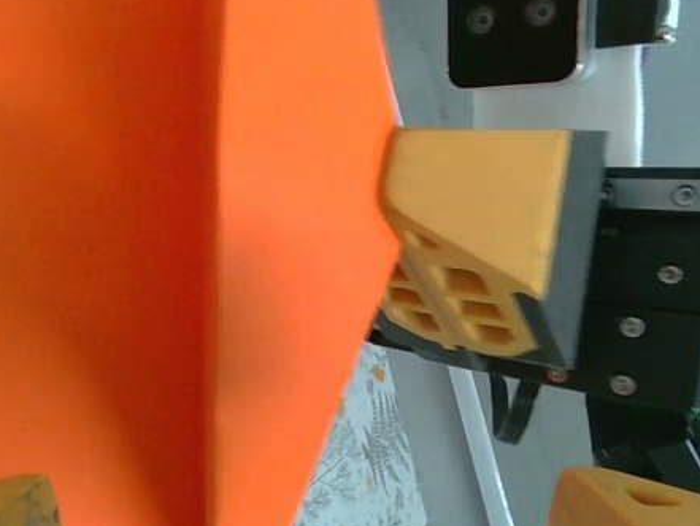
What is the depth value of point <484, 263>? Use a full sentence.
Answer: By my estimate, point <484, 263> is 121 mm from the camera.
Please tell me the depth of point <551, 423> as seen from the camera. Use a full sentence.
Answer: Point <551, 423> is at a depth of 725 mm.
Is it point <310, 517> or point <645, 270> that's closer to the camera? Use a full sentence.
Answer: Of point <310, 517> and point <645, 270>, the lower depth value goes to point <645, 270>.
Find the real distance, not the image one, between point <645, 270> and point <551, 423>. Use a full sentence.
Answer: Measured point to point, point <645, 270> and point <551, 423> are 605 mm apart.
Are the camera and point <507, 372> separated by more than 90 mm? (Y/N)
Answer: Y
Depth reading at point <376, 396>? Use a full sentence.
Answer: Along the camera's viewing axis, point <376, 396> is 662 mm out.
Give the depth of point <696, 174> relative to the camera. Use a full sentence.
Answer: The estimated depth of point <696, 174> from the camera is 173 mm.
How far are point <484, 263> and point <507, 372> from each other? Use a full sentence.
Answer: The real-world distance between point <484, 263> and point <507, 372> is approximately 59 mm.
